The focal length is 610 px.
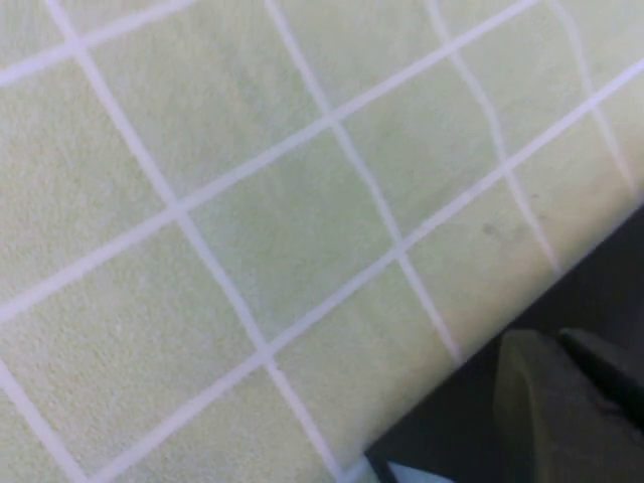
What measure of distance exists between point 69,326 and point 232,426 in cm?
4.3

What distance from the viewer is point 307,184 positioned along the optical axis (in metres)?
0.155

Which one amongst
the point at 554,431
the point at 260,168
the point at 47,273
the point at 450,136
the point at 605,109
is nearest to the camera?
the point at 554,431

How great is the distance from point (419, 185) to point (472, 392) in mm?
59

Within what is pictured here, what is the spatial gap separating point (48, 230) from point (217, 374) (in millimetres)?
48

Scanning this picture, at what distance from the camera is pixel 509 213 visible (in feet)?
0.615

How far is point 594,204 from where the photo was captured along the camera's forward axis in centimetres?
20.5

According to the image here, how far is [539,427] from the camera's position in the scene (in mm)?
75

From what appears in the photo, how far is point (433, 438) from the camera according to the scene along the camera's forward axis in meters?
0.154

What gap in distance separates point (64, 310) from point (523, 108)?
14.7cm

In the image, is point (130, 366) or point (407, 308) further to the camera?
point (407, 308)

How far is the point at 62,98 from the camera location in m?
0.131

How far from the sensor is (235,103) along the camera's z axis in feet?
0.487

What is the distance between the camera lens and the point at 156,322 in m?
0.135

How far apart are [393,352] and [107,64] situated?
0.100 metres

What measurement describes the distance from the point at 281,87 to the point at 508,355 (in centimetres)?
8.9

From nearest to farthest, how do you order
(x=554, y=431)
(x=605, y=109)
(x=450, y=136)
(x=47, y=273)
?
(x=554, y=431), (x=47, y=273), (x=450, y=136), (x=605, y=109)

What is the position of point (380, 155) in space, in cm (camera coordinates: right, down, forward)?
(1.7, -2.6, 16.6)

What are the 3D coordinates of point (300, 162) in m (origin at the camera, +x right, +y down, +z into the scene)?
(-0.005, -0.022, 0.155)

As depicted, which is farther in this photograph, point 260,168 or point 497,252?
point 497,252

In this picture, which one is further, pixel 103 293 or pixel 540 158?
pixel 540 158

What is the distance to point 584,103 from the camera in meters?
0.207

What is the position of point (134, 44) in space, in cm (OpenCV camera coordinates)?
(-4.2, -4.7, 13.9)
